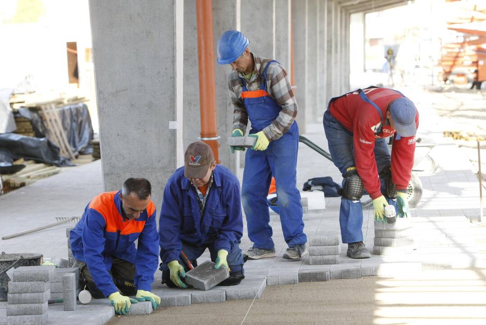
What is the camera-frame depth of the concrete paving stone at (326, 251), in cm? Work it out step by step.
Opposite edges: (308, 251), (340, 249)
Physical size across the line of sight ≈ 27.6 cm
Size in the image = √((340 - 308)² + (251 - 249)²) = 32 px
Focal length ≈ 1240 px
Distance from the camera = focal length × physical size / size in the image = 1240 × 27.6 / 32 = 1069.5 cm
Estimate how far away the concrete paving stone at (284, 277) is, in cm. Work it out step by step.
Opposite edges: (266, 278), (298, 276)
Physical size across the line of sight ≈ 26.3 cm
Size in the image = √((298 - 266)² + (278 - 276)²) = 32 px
Distance from the camera = focal length × physical size / size in the image = 1240 × 26.3 / 32 = 1019.1 cm
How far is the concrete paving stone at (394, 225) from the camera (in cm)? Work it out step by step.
Opposite edges: (374, 225), (412, 222)
Physical size across the line of sight ≈ 34.4 cm
Size in the image = √((412 - 374)² + (225 - 222)²) = 38 px
Distance from the camera = focal length × physical size / size in the image = 1240 × 34.4 / 38 = 1122.5 cm
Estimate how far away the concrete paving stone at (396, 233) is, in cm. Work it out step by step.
Opposite edges: (374, 234), (413, 233)
Physical size across the line of sight ≈ 35.1 cm
Size in the image = √((413 - 374)² + (234 - 233)²) = 39 px
Distance from the camera = focal length × physical size / size in the image = 1240 × 35.1 / 39 = 1116.0 cm
